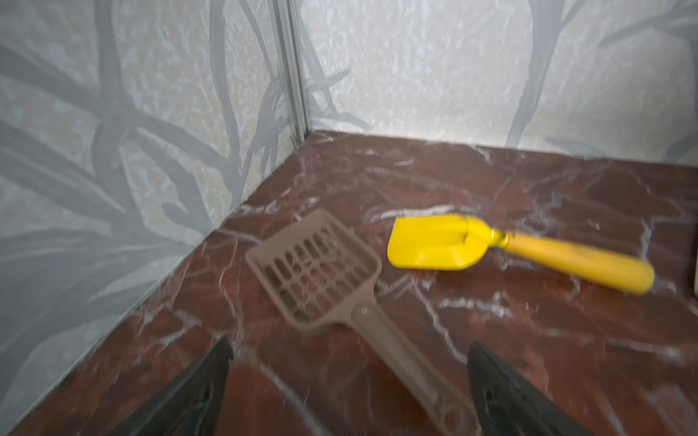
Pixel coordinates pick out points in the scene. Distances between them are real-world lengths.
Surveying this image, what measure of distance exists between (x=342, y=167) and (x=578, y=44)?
350 millimetres

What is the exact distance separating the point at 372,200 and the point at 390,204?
24 millimetres

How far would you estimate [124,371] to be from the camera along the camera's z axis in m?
0.177

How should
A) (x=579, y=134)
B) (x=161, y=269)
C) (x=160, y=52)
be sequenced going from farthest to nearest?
(x=579, y=134) > (x=161, y=269) > (x=160, y=52)

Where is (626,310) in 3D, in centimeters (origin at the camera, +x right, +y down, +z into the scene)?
(21.7, 6.8, 19.0)

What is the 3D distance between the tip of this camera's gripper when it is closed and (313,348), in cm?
9.9

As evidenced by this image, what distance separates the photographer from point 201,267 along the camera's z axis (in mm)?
243

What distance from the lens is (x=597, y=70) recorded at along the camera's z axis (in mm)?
334

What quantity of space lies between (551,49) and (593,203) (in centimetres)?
20.9

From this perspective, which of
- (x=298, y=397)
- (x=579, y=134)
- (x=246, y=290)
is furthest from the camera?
(x=579, y=134)

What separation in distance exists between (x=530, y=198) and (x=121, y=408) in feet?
1.363

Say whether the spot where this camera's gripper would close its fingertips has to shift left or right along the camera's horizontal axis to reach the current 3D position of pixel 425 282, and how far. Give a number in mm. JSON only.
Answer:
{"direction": "right", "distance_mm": 70}

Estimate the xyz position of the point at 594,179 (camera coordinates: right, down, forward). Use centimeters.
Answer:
(31.7, -4.5, 31.4)

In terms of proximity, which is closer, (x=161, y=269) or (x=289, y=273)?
(x=289, y=273)

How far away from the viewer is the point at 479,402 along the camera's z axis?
0.281 feet

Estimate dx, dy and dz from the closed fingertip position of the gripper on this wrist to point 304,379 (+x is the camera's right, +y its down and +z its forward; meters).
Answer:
(-0.029, 0.053, 0.073)

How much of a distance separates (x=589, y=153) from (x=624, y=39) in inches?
5.68

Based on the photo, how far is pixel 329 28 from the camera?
40.9cm

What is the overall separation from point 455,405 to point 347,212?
0.649ft

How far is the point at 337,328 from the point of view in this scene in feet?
0.625

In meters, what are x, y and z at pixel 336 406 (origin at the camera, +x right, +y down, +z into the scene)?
(-0.007, 0.112, 0.155)

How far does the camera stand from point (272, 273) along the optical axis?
223 millimetres

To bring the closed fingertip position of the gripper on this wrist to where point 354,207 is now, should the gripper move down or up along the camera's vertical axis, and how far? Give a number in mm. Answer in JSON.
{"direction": "up", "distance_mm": 62}

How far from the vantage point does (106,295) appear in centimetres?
24.9

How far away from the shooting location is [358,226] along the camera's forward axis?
275 millimetres

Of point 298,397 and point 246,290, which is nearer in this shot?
point 298,397
